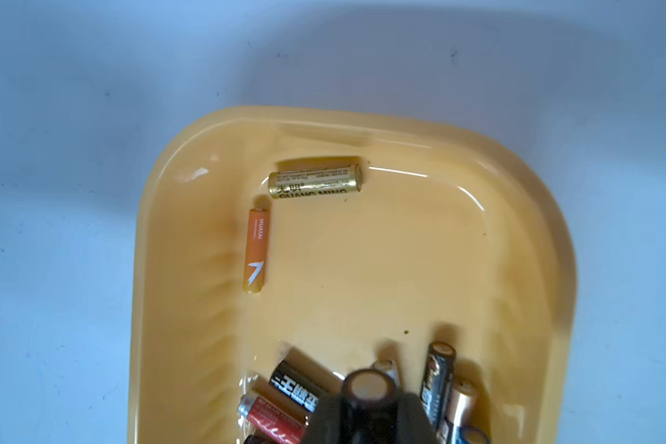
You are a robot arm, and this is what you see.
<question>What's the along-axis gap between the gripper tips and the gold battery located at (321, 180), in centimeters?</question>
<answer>About 10.4 cm.</answer>
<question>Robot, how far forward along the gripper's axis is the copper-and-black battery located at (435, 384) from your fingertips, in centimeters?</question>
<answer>Still 5.9 cm.</answer>
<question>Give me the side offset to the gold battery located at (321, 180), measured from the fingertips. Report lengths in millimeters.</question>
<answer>That's 21 mm to the left.</answer>
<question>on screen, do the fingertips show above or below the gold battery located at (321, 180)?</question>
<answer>In the frame, the fingertips are below the gold battery located at (321, 180).</answer>
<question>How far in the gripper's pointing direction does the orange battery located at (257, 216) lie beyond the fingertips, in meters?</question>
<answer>Approx. 0.107 m.</answer>
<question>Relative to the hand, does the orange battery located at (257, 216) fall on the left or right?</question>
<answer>Should be left.</answer>
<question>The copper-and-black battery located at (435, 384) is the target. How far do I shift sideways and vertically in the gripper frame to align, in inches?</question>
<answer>Shift 1.4 in to the right and 2.5 in down.</answer>
